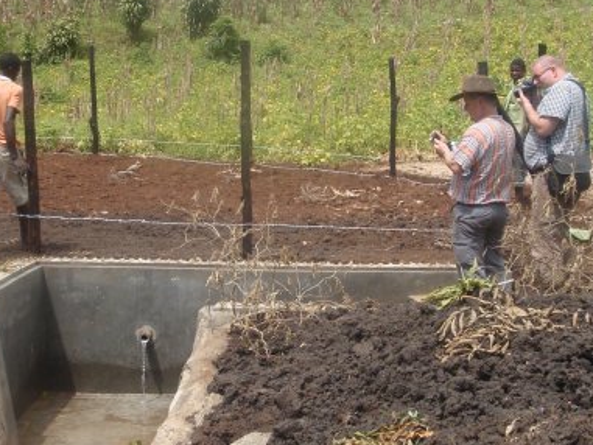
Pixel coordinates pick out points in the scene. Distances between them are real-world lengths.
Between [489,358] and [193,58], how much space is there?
16359mm

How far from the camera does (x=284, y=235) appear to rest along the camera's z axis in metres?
9.49

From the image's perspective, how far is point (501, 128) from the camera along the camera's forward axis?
614cm

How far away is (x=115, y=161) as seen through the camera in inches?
523

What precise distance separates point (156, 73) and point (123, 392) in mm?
12442

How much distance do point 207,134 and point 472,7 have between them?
10.7 m

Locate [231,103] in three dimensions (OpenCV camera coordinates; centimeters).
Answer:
(-112, -204, 1762)

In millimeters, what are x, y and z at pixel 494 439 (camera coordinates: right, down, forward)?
(880, 967, 4613)

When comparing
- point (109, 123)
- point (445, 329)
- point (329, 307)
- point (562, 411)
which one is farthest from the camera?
point (109, 123)

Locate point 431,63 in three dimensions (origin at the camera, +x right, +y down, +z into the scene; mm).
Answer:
(2603, -3071, 19874)

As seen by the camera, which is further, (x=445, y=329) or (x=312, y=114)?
(x=312, y=114)

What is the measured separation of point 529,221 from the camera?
7.14m

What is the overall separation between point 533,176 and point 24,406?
4217 millimetres

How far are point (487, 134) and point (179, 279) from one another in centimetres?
322

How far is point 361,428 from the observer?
5.03 metres

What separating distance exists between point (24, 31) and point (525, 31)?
35.3ft

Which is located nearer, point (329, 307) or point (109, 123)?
point (329, 307)

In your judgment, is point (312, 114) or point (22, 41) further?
point (22, 41)

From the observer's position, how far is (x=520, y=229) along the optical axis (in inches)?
283

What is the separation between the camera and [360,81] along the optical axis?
18.8 metres

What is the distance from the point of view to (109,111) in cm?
1719

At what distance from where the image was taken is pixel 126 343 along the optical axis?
848 centimetres

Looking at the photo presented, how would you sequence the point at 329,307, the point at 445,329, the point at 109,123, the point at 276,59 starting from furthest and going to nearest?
the point at 276,59 → the point at 109,123 → the point at 329,307 → the point at 445,329
